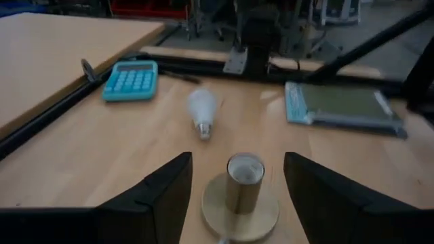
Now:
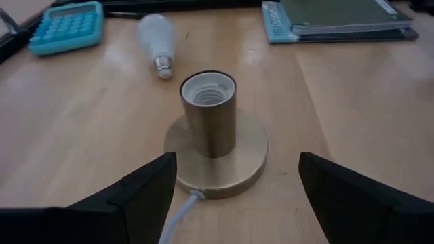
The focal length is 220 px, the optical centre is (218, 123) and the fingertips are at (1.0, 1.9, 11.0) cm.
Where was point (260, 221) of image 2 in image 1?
out of view
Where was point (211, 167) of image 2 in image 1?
[235, 221]
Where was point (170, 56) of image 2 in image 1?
[210, 124]
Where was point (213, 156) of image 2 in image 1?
[237, 213]
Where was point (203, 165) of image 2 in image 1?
[230, 219]
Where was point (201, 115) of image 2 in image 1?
[237, 186]
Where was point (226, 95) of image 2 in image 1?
[256, 175]
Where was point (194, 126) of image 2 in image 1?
[230, 190]
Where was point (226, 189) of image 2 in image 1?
[244, 242]
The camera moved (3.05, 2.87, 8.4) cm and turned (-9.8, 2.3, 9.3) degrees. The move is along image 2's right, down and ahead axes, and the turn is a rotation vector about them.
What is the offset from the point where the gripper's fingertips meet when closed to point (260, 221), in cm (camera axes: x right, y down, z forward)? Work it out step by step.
Match in image 1: out of view, so can't triangulate
Estimated depth ≈ 16.9 cm
Right of the camera = (x - centre x) · depth / focal length = (260 - 218) · 16.9 / 220 = 3.2 cm
Down from the camera = (y - centre y) · depth / focal length = (221 - 123) · 16.9 / 220 = 7.5 cm
From the fingertips = (right, down, depth) - fingertips = (3.2, 7.5, 16.9) - (1.0, 1.9, 11.0) = (2.2, 5.6, 5.9) cm
If I closed now, would that point be between the fingertips? no
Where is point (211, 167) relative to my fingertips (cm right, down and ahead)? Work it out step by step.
Match in image 1: (235, 221)
Lens distortion: small
Without the rotation = (235, 221) rotated by (9.8, -2.3, -9.3) degrees = (237, 176)
Parallax in x = 237 - 211 = 26 px
Pixels from centre = 237 - 218 = 19 px
Depth = (focal length · move right - pixels from centre · move ahead) / parallax = (220 · 3.05 - 19 · 8.4) / 26 = (671 - 159.6) / 26 = 511.4 / 26 = 19.7 cm
Right of the camera = (x - centre x) · depth / focal length = (211 - 218) · 19.7 / 220 = -0.6 cm
Down from the camera = (y - centre y) · depth / focal length = (167 - 123) · 19.7 / 220 = 3.9 cm
From the fingertips = (right, down, depth) - fingertips = (-0.6, 3.9, 19.7) - (1.0, 1.9, 11.0) = (-1.6, 2.0, 8.7) cm
If I closed now, would that point be between the fingertips? no
